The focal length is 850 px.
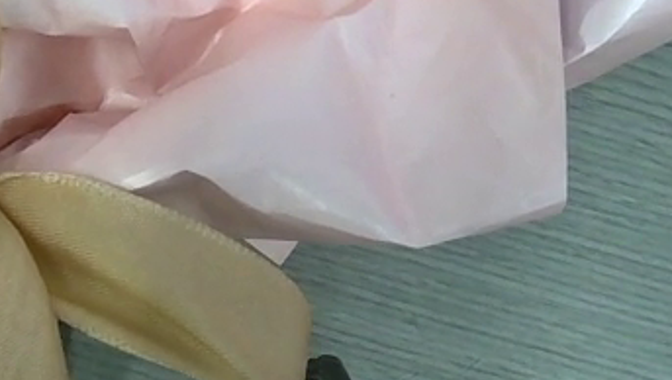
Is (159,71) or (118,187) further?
(159,71)

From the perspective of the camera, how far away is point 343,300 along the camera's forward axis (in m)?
0.19

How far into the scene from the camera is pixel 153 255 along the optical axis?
0.370 ft

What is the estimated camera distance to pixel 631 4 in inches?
5.65

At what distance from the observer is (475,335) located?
0.622 feet

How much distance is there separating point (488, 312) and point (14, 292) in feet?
0.37

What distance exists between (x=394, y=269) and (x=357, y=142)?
0.232ft

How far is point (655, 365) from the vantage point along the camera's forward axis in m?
0.19

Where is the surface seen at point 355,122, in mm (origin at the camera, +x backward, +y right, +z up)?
(-125, 3, 10)

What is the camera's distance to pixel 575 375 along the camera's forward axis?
19.0cm

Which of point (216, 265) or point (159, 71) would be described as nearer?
point (216, 265)

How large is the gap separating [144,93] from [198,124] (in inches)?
0.80

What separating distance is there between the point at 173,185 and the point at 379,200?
0.098 ft

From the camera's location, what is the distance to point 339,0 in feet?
0.43

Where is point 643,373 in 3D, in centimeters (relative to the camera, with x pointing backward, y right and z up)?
(-19.1, 7.0, -4.2)

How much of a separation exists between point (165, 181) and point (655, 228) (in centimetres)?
12.2

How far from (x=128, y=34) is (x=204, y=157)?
2.9cm

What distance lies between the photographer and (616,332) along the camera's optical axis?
0.19 metres

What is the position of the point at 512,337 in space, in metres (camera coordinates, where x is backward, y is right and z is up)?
(-0.190, 0.040, -0.034)

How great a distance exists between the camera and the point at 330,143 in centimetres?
12.4
